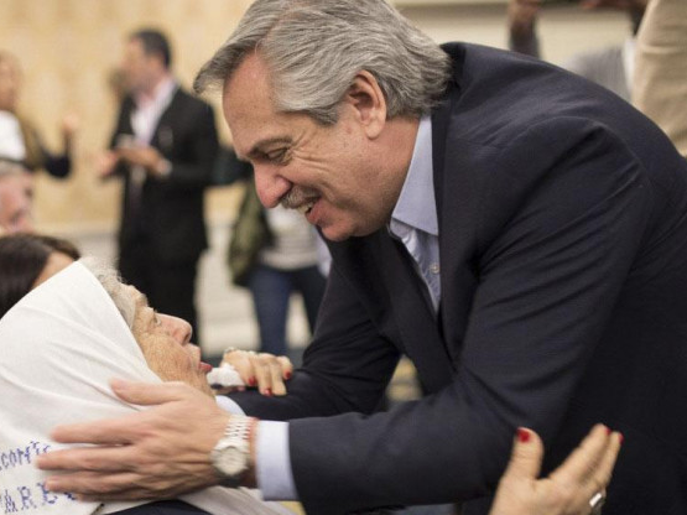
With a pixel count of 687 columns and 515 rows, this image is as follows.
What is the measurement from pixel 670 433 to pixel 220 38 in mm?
7457

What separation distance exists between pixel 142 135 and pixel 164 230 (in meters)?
0.53

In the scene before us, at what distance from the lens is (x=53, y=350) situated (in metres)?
1.79

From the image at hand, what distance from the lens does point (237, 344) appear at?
8.63 meters

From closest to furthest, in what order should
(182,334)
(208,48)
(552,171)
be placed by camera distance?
(552,171) < (182,334) < (208,48)

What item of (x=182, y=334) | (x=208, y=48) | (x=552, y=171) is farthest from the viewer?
(x=208, y=48)

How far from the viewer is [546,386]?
5.51ft

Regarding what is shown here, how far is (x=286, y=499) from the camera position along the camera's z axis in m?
1.72

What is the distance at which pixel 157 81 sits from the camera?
6.26 m

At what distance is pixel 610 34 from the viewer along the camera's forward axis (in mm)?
7733

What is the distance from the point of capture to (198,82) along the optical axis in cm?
190

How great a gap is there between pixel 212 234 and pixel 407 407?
736 centimetres

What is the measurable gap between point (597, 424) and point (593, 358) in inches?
4.0

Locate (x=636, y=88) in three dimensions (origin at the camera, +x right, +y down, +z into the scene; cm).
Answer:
(57, -33, 239)

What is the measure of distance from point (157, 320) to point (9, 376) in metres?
0.37

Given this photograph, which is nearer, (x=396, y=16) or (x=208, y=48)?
(x=396, y=16)

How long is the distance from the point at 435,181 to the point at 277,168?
24cm

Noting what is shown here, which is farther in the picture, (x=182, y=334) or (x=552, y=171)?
(x=182, y=334)

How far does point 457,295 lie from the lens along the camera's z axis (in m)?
1.83

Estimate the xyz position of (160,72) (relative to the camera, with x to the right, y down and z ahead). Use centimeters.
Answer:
(-94, -95, 626)

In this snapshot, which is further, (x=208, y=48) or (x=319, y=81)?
(x=208, y=48)

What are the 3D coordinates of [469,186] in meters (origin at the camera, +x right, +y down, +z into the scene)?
(0.18, -0.10, 1.75)

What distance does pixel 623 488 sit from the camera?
1.90 meters
